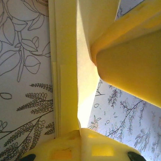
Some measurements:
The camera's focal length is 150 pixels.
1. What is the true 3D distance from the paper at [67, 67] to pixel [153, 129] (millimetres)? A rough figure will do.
about 205 millimetres
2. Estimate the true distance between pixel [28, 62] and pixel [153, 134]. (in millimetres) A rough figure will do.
about 228 millimetres
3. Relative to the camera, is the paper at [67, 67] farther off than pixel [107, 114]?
no
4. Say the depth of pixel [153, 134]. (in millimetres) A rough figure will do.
about 229 millimetres
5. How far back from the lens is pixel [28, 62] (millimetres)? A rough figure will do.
about 75 millimetres
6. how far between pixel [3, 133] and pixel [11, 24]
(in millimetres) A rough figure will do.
about 51 millimetres
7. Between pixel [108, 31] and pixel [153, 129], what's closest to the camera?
pixel [108, 31]
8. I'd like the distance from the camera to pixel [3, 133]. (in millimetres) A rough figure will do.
about 65 millimetres
